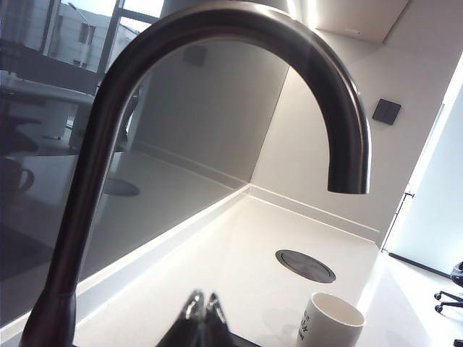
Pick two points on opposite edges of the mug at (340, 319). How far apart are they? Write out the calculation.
Real size ≈ 9.4 cm
Opposite edges: (302, 319), (364, 319)
Size in the image = 364 − 302 = 62 px
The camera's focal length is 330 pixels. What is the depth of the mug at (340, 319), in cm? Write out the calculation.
Depth = focal length × real size / size in the image = 330 × 9.4 / 62 = 50.0 cm
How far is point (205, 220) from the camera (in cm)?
91.2
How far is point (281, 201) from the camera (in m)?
1.41
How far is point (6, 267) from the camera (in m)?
0.33
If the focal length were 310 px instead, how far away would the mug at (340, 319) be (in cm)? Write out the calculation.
Depth = focal length × real size / size in the image = 310 × 9.4 / 62 = 47.0 cm
